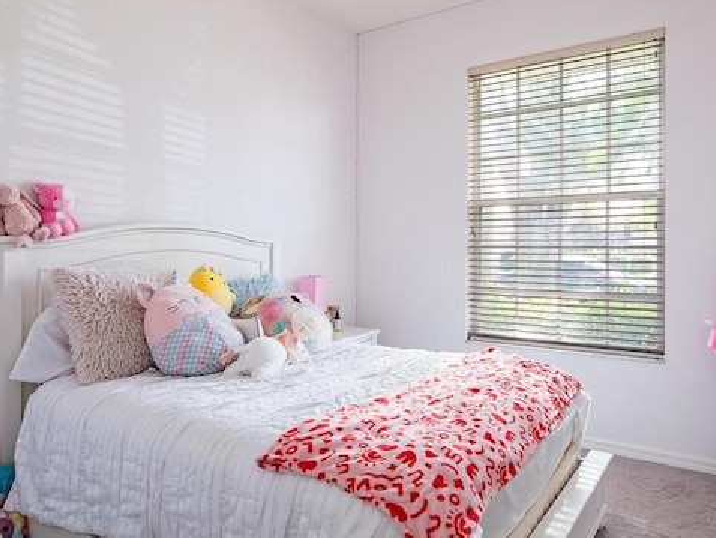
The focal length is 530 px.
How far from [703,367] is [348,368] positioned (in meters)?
1.91

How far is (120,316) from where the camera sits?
7.00 ft

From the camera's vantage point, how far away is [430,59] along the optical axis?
11.7 ft

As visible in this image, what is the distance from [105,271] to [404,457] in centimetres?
158

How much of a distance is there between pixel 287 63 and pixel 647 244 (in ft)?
8.10

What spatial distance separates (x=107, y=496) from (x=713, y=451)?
2775 millimetres

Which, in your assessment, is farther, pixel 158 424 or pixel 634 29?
pixel 634 29

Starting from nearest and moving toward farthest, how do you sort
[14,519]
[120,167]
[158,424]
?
[158,424]
[14,519]
[120,167]

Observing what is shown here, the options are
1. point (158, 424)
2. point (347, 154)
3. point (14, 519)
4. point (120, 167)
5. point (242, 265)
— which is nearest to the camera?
point (158, 424)

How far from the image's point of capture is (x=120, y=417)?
171cm

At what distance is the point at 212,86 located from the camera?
2.97 m

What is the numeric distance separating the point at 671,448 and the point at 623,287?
895 millimetres

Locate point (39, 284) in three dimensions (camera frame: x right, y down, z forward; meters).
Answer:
(-1.25, 0.06, 2.21)

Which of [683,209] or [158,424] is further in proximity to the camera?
[683,209]

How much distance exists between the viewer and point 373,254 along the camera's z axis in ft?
12.9

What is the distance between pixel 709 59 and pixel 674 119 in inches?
13.1

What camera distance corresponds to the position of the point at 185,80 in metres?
2.84

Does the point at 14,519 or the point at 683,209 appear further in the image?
the point at 683,209

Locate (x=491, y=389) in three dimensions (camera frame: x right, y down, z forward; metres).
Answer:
(0.45, 0.40, 1.74)

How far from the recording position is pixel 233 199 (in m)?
3.13

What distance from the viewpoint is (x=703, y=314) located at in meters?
2.64

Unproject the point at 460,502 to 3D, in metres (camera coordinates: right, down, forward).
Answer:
(0.22, 0.50, 1.13)

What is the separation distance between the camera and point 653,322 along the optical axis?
284 cm
